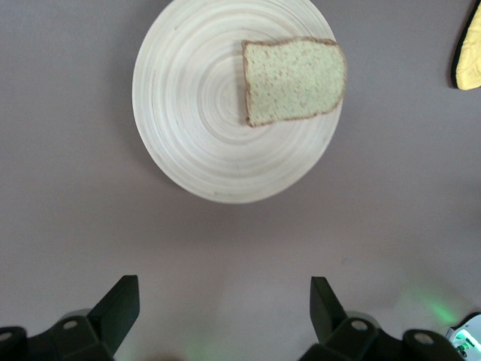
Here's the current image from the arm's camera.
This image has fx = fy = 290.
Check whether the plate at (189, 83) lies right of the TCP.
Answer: no
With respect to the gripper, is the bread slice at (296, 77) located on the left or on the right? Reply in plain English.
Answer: With respect to the fingers, the bread slice at (296, 77) is located on the right.
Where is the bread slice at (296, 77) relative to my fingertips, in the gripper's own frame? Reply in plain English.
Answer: The fingertips will meet the bread slice at (296, 77) after a gripper-frame move of 8.6 centimeters right, 19.1 centimeters up and 26.5 centimeters forward.
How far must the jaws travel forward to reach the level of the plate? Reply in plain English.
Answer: For the fingertips to be even with the plate, the arm must advance 24.8 centimeters.
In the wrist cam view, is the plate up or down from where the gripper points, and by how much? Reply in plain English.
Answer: In the end effector frame, the vertical misalignment between the approach axis and the plate is 17.8 centimeters up.
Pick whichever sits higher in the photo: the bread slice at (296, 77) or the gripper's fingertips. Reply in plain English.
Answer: The bread slice at (296, 77) is higher in the photo.
